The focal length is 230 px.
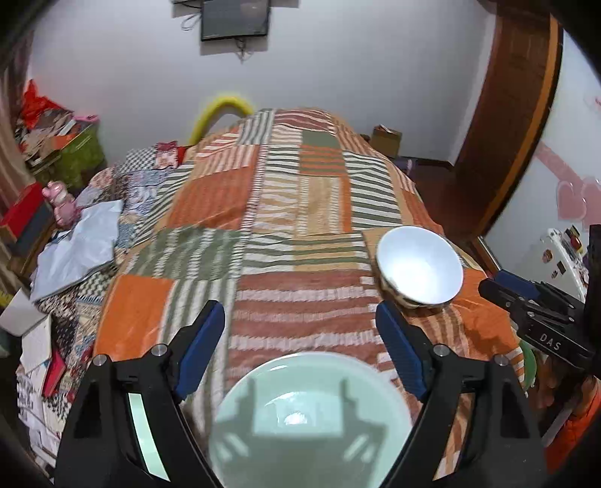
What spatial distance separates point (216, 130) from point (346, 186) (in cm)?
126.4

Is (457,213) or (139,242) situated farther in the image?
(457,213)

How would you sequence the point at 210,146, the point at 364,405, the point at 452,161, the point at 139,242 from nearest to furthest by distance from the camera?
the point at 364,405, the point at 139,242, the point at 210,146, the point at 452,161

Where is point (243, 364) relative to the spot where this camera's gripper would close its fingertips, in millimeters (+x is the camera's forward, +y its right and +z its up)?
(99, -64, -103)

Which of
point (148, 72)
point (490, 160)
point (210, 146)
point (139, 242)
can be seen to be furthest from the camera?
point (490, 160)

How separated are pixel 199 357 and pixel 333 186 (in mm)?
462

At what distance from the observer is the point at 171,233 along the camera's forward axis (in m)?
0.37

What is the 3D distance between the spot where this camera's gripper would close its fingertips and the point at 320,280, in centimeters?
19.7

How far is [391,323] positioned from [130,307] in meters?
0.35

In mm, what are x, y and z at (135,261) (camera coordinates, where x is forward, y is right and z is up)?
(335, -296, -35)

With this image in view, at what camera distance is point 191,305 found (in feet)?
0.94

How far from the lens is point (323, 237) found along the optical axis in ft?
1.31

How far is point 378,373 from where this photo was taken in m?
0.20

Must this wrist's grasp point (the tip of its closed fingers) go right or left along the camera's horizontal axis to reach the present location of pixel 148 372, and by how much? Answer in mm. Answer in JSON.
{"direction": "left", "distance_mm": 55}

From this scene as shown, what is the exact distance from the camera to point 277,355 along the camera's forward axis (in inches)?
9.48

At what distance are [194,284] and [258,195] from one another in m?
0.23

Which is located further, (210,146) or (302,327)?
(210,146)

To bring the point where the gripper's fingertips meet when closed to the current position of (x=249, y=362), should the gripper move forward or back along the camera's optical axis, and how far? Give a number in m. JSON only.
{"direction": "forward", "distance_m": 0.102}

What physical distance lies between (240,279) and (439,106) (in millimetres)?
2147

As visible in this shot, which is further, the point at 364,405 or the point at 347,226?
the point at 347,226

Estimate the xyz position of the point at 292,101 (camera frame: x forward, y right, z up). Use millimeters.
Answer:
(1340, -53, 947)

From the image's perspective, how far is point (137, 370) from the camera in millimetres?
60

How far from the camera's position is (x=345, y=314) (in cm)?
28.2

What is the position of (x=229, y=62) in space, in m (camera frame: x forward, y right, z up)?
(1.043, -0.437, 1.098)

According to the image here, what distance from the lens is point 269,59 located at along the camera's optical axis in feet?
3.57

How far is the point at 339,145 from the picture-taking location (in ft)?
1.99

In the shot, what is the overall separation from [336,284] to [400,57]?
1.76m
